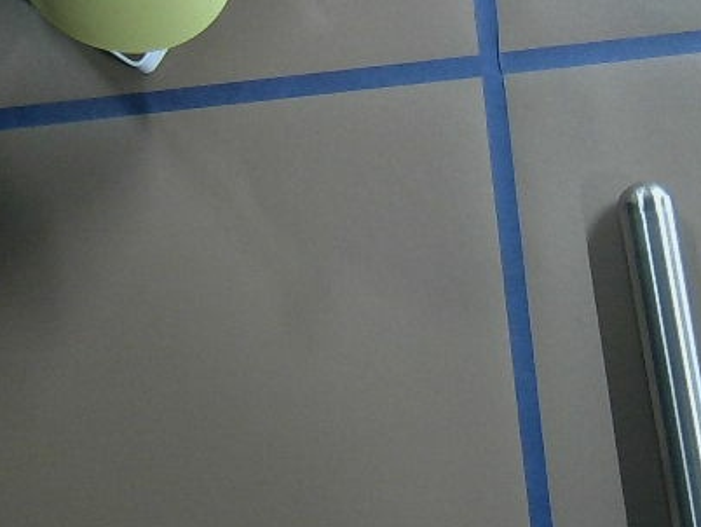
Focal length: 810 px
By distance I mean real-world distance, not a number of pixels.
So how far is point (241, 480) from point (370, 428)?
around 62 millimetres
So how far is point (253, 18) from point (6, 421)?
around 210 millimetres
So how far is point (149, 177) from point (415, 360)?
around 144 millimetres
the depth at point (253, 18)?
around 368 millimetres
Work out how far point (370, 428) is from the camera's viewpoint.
around 359 millimetres
